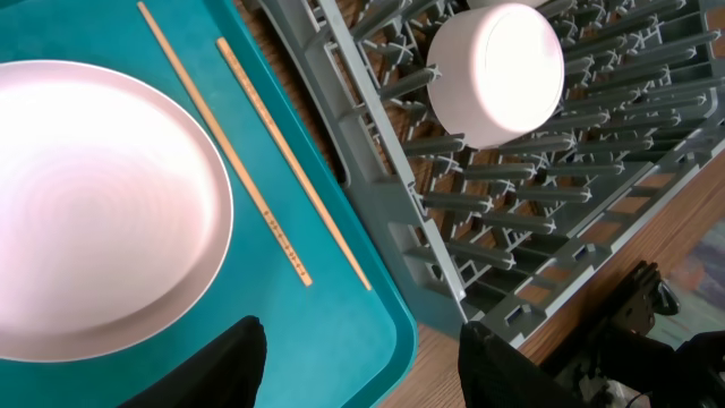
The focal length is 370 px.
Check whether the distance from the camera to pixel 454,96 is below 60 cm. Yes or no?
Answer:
Yes
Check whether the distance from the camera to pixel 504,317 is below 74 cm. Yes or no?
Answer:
Yes
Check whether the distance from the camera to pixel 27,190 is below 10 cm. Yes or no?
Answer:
No
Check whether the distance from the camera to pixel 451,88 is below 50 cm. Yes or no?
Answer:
Yes
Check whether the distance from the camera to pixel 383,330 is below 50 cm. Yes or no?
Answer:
Yes
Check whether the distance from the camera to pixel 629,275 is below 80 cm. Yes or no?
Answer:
Yes
